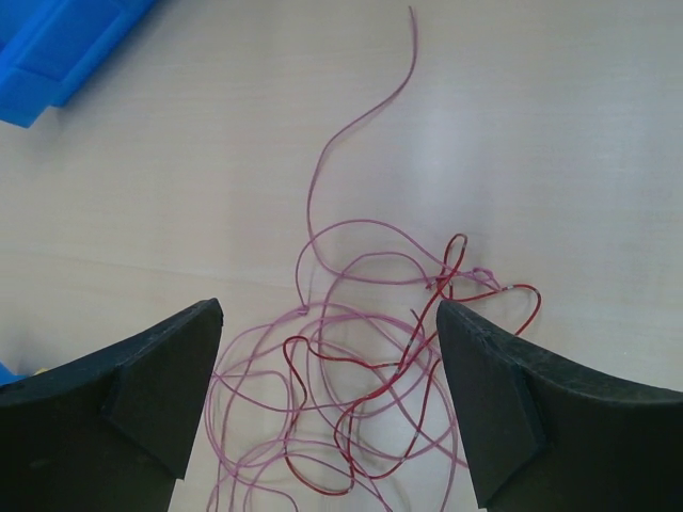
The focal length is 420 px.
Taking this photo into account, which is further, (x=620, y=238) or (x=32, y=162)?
(x=32, y=162)

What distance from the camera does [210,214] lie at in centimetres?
26.2

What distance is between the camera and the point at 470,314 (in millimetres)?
125

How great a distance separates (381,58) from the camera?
228 millimetres

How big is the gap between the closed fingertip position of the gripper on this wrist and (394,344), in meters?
0.09

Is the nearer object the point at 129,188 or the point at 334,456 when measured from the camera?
the point at 334,456

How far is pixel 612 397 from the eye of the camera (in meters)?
0.06

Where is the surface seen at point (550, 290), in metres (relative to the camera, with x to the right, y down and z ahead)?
(0.098, 0.014, 0.198)

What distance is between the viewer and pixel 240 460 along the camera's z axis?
0.825 ft

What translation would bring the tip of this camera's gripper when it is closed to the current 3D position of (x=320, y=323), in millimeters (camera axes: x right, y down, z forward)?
(-8, 19, 87)

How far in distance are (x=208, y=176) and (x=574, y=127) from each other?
20.6cm

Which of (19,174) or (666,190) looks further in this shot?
(19,174)

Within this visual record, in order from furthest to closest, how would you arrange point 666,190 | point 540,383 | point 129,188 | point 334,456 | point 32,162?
1. point 32,162
2. point 129,188
3. point 334,456
4. point 666,190
5. point 540,383

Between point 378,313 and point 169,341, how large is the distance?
0.434ft

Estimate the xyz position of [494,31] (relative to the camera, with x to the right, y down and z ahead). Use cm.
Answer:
(7.6, -11.6, 20.9)

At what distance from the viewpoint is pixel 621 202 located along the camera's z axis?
18.9cm

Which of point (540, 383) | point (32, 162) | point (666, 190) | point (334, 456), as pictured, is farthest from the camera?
point (32, 162)

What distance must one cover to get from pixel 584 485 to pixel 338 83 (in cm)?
22.2

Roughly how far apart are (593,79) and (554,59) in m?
0.02

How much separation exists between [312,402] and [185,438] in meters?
0.12

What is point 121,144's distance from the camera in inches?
11.32

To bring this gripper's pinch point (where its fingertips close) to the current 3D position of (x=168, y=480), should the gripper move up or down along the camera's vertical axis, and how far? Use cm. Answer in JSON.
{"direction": "down", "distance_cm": 4.2}

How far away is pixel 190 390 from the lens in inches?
4.92

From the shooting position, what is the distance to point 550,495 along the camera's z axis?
76 mm

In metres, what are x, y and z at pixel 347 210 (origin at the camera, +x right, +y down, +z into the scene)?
(0.002, -0.028, 0.232)

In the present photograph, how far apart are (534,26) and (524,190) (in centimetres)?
8.1

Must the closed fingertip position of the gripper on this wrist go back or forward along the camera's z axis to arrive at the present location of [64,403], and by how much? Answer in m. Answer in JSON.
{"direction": "back", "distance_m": 0.080}
